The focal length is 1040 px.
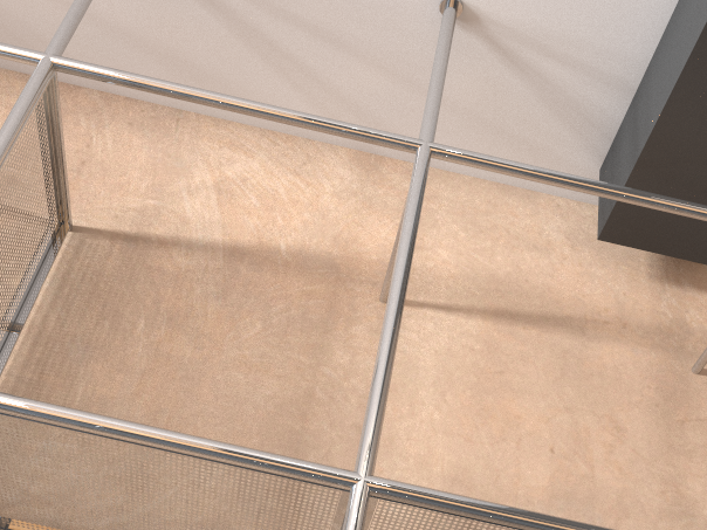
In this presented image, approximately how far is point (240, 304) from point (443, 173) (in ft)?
1.72

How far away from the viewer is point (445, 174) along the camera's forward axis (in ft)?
6.70

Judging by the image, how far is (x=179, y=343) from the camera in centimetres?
169

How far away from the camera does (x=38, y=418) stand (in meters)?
1.16

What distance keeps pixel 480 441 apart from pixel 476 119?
625 millimetres

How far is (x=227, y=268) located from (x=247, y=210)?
145 mm

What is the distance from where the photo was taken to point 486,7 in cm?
177

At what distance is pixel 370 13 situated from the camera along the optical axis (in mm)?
1814

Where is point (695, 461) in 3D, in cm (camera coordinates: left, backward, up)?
(-57, -169, -32)

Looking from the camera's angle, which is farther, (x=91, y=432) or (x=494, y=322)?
(x=494, y=322)

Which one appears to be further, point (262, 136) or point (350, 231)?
point (262, 136)

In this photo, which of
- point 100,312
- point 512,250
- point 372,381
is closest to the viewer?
point 372,381

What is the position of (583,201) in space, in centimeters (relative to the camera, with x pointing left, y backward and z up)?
(-45, -205, 12)

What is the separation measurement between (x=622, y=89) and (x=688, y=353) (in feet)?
1.58

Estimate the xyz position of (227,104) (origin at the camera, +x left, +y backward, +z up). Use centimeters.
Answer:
(18, -153, 23)

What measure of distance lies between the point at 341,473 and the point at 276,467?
0.07 meters

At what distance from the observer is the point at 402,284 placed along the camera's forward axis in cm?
135

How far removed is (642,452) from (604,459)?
7cm

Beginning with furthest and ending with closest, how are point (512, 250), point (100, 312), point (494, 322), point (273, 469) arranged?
point (512, 250)
point (494, 322)
point (100, 312)
point (273, 469)

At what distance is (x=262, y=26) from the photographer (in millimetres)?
1873

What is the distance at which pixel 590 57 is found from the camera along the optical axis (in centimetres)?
180

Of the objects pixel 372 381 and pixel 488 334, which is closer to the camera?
pixel 372 381

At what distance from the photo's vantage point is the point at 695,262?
1990 mm
